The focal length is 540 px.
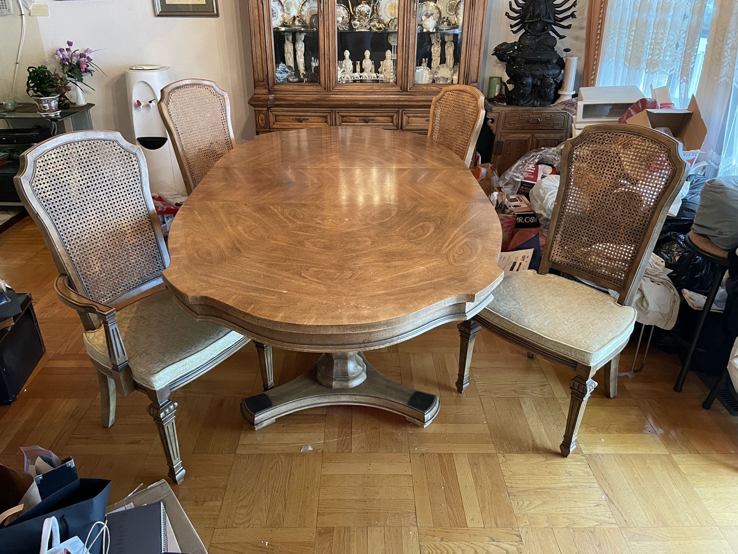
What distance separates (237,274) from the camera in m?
1.36

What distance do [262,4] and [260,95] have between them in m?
0.51

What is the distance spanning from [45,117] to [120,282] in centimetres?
226

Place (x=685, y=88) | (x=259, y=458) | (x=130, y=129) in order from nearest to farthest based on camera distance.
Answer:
(x=259, y=458)
(x=685, y=88)
(x=130, y=129)

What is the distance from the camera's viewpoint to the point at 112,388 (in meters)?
1.81

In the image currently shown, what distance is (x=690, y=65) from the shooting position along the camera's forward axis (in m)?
2.53

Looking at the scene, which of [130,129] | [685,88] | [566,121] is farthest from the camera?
[130,129]

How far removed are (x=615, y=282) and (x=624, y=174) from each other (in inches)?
13.9

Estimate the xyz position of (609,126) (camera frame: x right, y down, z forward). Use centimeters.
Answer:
(78, -49, 175)

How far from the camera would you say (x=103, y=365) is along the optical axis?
1610 millimetres

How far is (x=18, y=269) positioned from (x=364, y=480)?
2396mm

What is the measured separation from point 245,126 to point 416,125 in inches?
50.0

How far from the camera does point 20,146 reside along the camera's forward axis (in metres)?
3.44

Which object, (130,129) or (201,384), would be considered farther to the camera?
(130,129)

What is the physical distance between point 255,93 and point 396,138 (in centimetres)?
117

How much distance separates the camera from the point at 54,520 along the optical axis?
1.10m

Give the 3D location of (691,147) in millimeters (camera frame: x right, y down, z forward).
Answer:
(1365, -549, 2291)

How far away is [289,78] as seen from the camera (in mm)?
3428

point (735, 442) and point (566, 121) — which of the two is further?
point (566, 121)

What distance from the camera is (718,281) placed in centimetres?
186

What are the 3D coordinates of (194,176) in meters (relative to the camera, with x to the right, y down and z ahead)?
(-0.79, -0.46, 2.46)

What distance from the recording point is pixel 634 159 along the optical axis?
1.70m

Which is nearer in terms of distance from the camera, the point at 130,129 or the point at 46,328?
the point at 46,328
